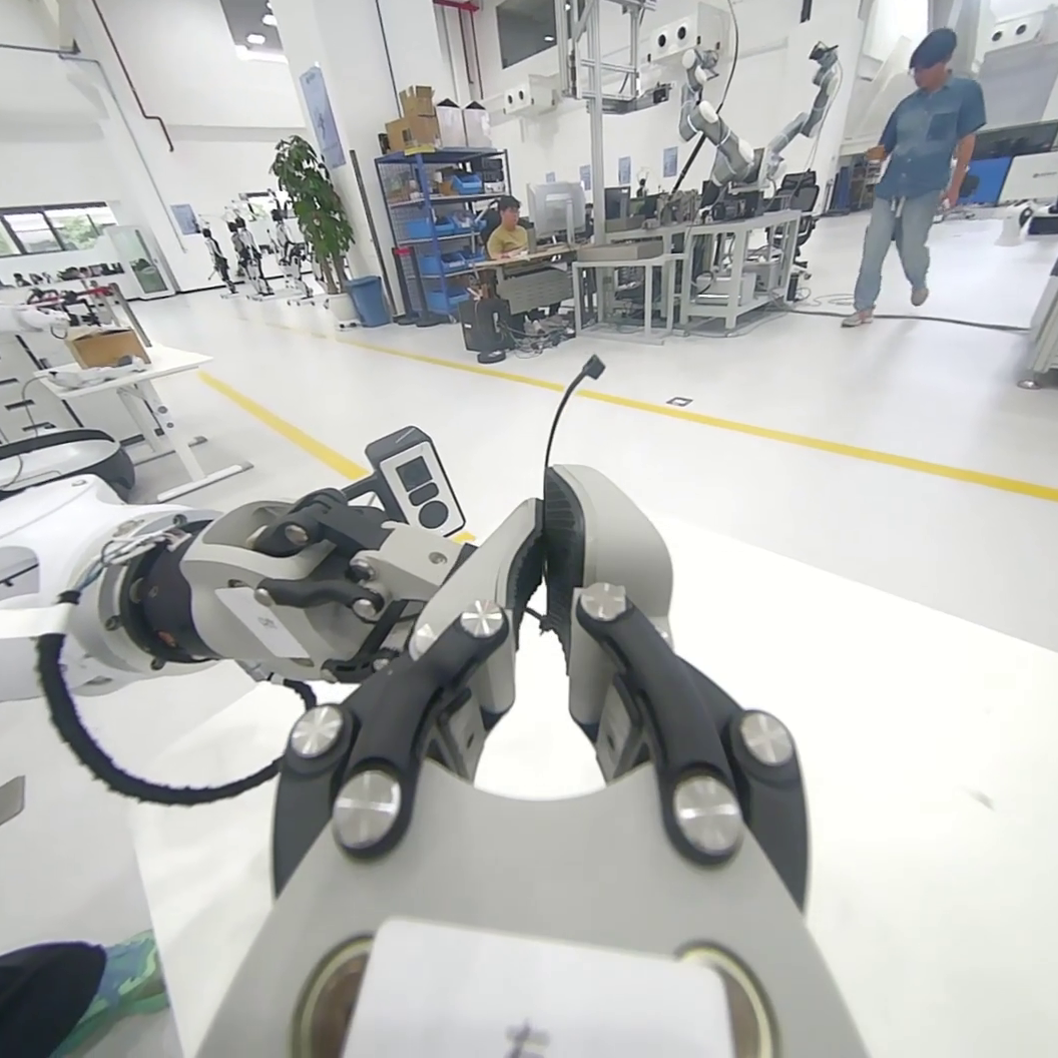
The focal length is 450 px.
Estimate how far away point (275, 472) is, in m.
2.35
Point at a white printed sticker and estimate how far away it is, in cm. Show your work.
Location: (544, 993)
Edge pixels: (361, 988), (724, 988)
Apparent span = 724 - 361 = 363 px
True span: about 3.6 cm
Distance = focal length * true span / apparent span = 450 * 3.6 / 363 = 4.5 cm
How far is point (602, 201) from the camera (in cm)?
384.3
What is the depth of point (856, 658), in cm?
40.5
